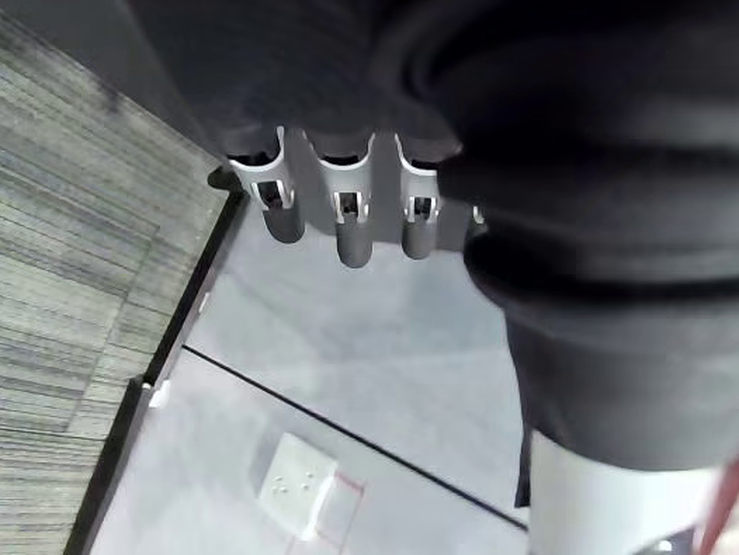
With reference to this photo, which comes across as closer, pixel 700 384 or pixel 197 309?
pixel 700 384

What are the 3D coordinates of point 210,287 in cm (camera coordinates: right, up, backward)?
(-24.1, -1.8, -67.3)

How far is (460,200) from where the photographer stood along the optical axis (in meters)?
0.07

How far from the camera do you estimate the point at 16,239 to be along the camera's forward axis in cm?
53.6

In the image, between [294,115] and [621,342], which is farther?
[294,115]

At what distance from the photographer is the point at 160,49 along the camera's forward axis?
0.266ft

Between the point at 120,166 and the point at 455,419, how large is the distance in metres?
0.54

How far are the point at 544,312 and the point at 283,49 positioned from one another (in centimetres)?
5.8

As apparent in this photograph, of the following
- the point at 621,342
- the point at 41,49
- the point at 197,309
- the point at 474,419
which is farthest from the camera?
the point at 197,309

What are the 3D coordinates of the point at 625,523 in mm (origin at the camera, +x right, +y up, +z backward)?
(48, -46, -72)

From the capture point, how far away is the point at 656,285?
52mm

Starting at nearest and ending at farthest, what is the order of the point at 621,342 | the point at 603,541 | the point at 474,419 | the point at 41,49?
1. the point at 621,342
2. the point at 603,541
3. the point at 474,419
4. the point at 41,49

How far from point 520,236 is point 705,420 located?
0.04 metres

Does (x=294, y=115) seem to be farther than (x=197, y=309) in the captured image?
No

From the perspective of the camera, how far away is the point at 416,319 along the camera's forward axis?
43.2 centimetres

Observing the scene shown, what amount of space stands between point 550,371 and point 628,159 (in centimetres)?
3.4

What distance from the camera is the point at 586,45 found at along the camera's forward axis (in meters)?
0.05

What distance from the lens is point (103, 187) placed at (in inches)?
23.38

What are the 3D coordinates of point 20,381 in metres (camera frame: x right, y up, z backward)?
(-0.432, -0.132, -0.559)

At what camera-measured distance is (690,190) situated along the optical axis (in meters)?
0.04

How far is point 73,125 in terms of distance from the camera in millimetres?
559

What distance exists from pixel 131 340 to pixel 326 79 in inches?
26.87

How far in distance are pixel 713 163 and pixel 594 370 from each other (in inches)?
1.23
